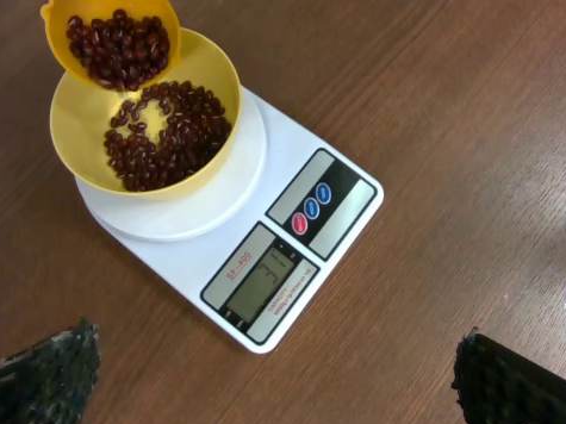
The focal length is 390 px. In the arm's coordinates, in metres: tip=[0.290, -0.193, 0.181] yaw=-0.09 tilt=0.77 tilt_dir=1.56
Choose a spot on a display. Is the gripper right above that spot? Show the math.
Display: at (273, 268)
Where the gripper would land: (300, 343)
Gap right in the image: about -0.018 m
Gap up in the image: about 0.050 m
Image right, in the arm's axes = (cos(yaw), sin(yaw)) = (cos(-0.09), sin(-0.09)) = (0.996, -0.090)
Image up, in the arm's axes = (-sin(yaw), cos(yaw)) = (0.090, 0.996)
Move = gap right * image right + gap up * image up = -0.018 * (0.996, -0.090) + 0.050 * (0.090, 0.996) = (-0.013, 0.051) m
Goal = tip + move = (0.290, -0.193) + (-0.013, 0.051) = (0.277, -0.142) m
Length of the move = sqrt((-0.013)^2 + 0.051^2) = 0.053 m
Lined up (within 0.02 m)? 0.053 >= 0.02, so no
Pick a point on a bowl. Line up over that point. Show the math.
Bowl: at (85, 105)
Where the gripper would land: (300, 343)
Gap right in the image: about -0.143 m
Gap up in the image: about 0.152 m
Image right, in the arm's axes = (cos(yaw), sin(yaw)) = (cos(-0.09), sin(-0.09)) = (0.996, -0.090)
Image up, in the arm's axes = (-sin(yaw), cos(yaw)) = (0.090, 0.996)
Move = gap right * image right + gap up * image up = -0.143 * (0.996, -0.090) + 0.152 * (0.090, 0.996) = (-0.129, 0.164) m
Goal = tip + move = (0.290, -0.193) + (-0.129, 0.164) = (0.161, -0.029) m
Length of the move = sqrt((-0.129)^2 + 0.164^2) = 0.209 m
Lined up before moving (within 0.02 m)? 0.209 >= 0.02, so no
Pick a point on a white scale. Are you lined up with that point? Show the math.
White scale: at (243, 243)
Where the gripper would land: (300, 343)
Gap right in the image: about -0.039 m
Gap up in the image: about 0.067 m
Image right, in the arm's axes = (cos(yaw), sin(yaw)) = (cos(-0.09), sin(-0.09)) = (0.996, -0.090)
Image up, in the arm's axes = (-sin(yaw), cos(yaw)) = (0.090, 0.996)
Move = gap right * image right + gap up * image up = -0.039 * (0.996, -0.090) + 0.067 * (0.090, 0.996) = (-0.033, 0.070) m
Goal = tip + move = (0.290, -0.193) + (-0.033, 0.070) = (0.257, -0.123) m
Length of the move = sqrt((-0.033)^2 + 0.070^2) = 0.077 m
Lined up (within 0.02 m)? 0.077 >= 0.02, so no
